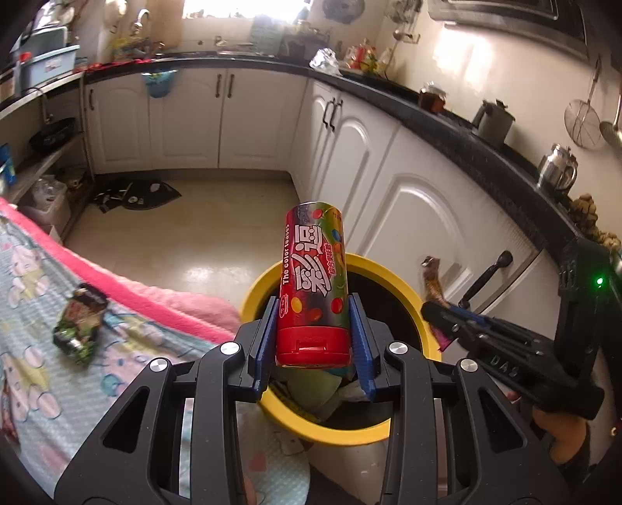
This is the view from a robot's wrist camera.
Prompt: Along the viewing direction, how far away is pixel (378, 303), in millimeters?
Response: The camera is 376 millimeters from pixel (378, 303).

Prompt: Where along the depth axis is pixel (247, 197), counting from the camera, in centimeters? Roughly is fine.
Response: Roughly 129 centimeters.

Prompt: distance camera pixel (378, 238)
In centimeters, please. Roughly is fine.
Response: Close to 57 centimeters.

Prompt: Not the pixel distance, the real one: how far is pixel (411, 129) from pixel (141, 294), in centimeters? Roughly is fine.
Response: Just about 53 centimeters.

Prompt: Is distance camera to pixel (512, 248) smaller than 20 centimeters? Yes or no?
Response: No

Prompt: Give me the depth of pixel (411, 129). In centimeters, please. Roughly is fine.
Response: Close to 42 centimeters.

